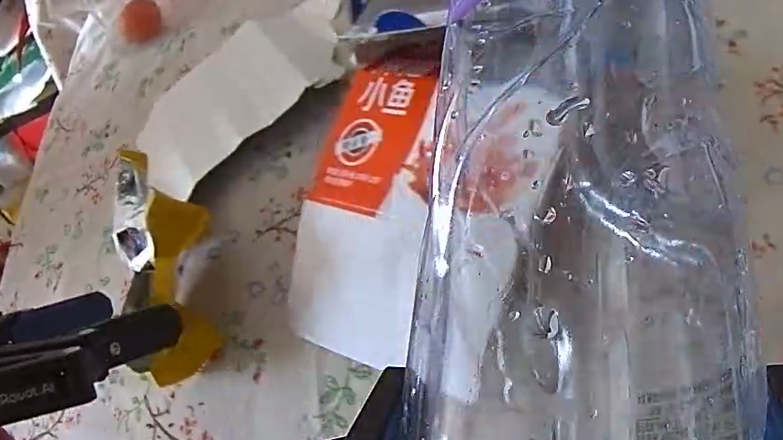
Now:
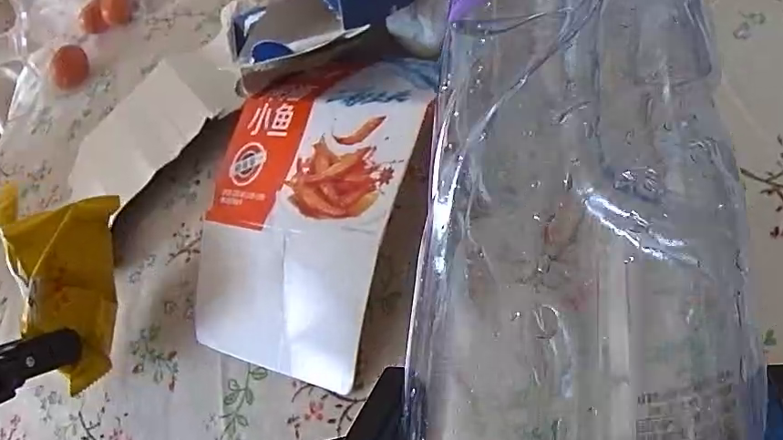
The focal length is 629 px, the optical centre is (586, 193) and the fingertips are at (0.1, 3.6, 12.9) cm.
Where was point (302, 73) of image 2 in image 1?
[418, 47]
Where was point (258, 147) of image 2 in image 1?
[371, 124]
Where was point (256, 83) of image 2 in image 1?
[368, 54]
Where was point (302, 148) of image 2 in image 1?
[424, 129]
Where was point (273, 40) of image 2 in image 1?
[402, 10]
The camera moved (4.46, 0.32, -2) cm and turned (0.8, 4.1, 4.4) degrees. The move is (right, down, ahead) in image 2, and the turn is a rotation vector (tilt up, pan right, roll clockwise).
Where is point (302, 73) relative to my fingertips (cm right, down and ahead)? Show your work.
Same point in image 1: (418, 47)
Lens distortion: too large to triangulate
Depth by eye ~ 30.4 cm
Right of the camera ~ -15.0 cm
Down from the camera ~ -6.4 cm
Offset = (right, down, depth) - fingertips = (-15.0, -6.4, 30.4) - (0.1, 3.6, 12.9) = (-15.1, -10.0, 17.5) cm
Between the fingers? no
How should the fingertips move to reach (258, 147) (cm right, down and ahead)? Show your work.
Same point in image 1: (371, 124)
Lens distortion: too large to triangulate
Depth by eye ~ 29.0 cm
Right of the camera ~ -16.8 cm
Down from the camera ~ -2.4 cm
Offset = (right, down, depth) - fingertips = (-16.8, -2.4, 29.0) - (0.1, 3.6, 12.9) = (-16.9, -6.0, 16.1) cm
Between the fingers? no
